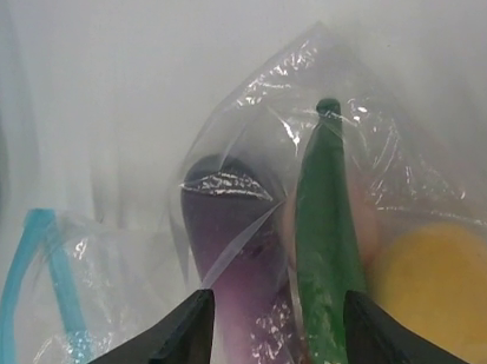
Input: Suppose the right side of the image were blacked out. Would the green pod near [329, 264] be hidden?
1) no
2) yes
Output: 2)
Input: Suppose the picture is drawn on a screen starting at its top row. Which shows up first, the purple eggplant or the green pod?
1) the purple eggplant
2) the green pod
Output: 1)
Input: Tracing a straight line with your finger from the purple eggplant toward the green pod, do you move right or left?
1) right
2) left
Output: 1)
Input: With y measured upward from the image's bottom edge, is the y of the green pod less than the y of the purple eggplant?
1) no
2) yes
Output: 2)
